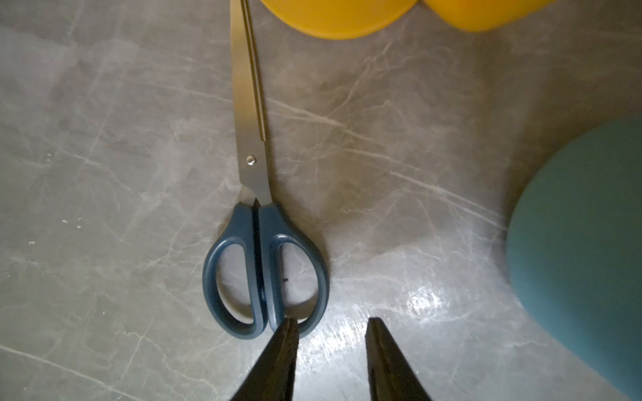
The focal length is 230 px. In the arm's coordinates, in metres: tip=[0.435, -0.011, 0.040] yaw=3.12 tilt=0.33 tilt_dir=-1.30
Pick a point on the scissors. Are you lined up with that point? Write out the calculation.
Scissors: at (259, 227)
Spot straight below the gripper: (332, 291)
Gap right in the picture ≈ -0.039 m
Gap up in the picture ≈ 0.033 m
Picture right, in the arm's axes = (cos(yaw), sin(yaw)) = (cos(3.12), sin(3.12)) = (-1.000, 0.022)
Picture up, in the arm's axes = (-sin(yaw), cos(yaw)) = (-0.022, -1.000)
Move = gap right · picture right + gap up · picture up = -0.039 · (-1.000, 0.022) + 0.033 · (-0.022, -1.000) = (0.038, -0.034) m
New position = tip + move = (0.435, -0.011) + (0.038, -0.034) = (0.473, -0.045) m
Length of the move = √(0.038² + (-0.034)²) = 0.051 m
Lined up (within 0.02 m)? 0.051 ≥ 0.02, so no
